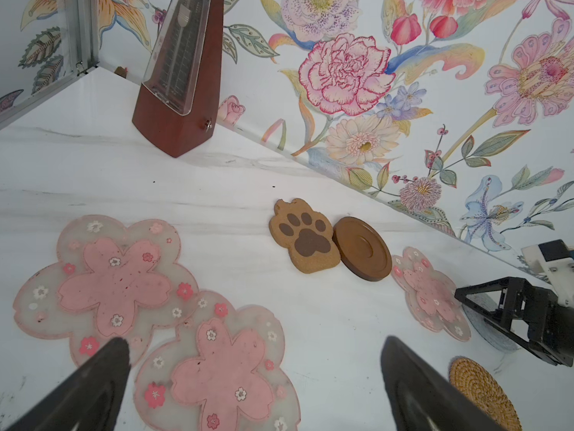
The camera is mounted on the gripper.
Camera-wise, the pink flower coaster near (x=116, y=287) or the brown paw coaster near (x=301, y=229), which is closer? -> The pink flower coaster is closest.
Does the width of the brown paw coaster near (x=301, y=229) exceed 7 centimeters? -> Yes
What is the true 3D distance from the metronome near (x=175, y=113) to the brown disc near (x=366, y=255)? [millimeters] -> That's roughly 357 millimeters.
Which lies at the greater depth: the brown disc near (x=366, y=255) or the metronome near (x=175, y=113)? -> The farther one is the brown disc.
